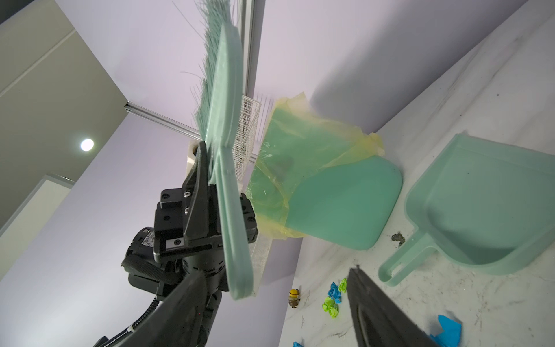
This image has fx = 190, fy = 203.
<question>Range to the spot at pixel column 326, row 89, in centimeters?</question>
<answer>Approx. 49.7 centimeters</answer>
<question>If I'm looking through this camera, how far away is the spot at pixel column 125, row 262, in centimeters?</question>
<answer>Approx. 24.2 centimeters</answer>
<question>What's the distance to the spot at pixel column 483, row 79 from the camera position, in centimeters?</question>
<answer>Approx. 27.2 centimeters</answer>
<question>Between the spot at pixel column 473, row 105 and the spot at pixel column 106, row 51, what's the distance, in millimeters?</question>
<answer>Approx. 1020 millimeters</answer>
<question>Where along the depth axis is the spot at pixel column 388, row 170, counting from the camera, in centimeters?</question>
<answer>Approx. 35.0 centimeters</answer>
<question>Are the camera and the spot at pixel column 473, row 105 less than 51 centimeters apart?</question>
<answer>Yes</answer>
